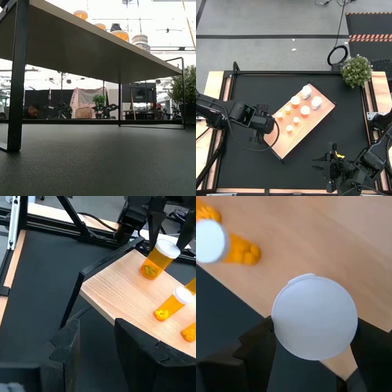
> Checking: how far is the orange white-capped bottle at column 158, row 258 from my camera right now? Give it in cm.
32.1cm
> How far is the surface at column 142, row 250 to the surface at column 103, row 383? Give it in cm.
49.0cm
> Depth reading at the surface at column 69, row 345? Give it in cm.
6.9cm
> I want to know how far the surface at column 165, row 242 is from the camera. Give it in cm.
32.9cm
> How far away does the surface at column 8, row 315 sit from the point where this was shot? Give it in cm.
36.5cm
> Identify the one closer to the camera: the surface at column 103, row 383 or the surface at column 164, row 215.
the surface at column 164, row 215
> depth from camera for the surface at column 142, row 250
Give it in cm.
67.3cm
